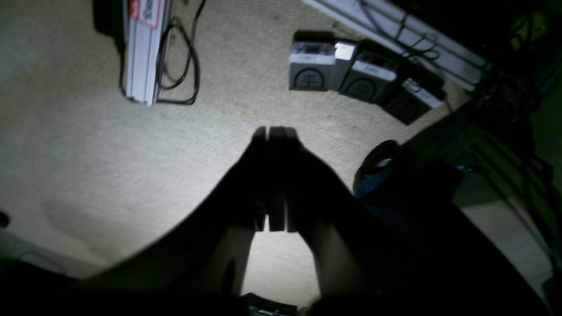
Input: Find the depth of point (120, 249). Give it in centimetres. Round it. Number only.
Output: 107
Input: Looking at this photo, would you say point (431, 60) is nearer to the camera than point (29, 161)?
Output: yes
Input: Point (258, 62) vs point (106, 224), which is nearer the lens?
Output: point (258, 62)
